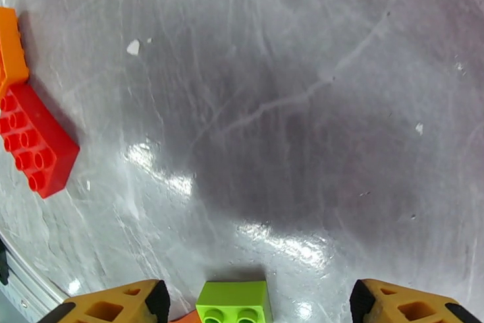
Question: The green lego near <234, 310> is not as close as the red lego near <44, 151> to which side edge of the photo, left or right?
Answer: left

Question: Reading the picture like a line of English text, which of the green lego near <234, 310> or the red lego near <44, 151> would you reach last?
Answer: the green lego

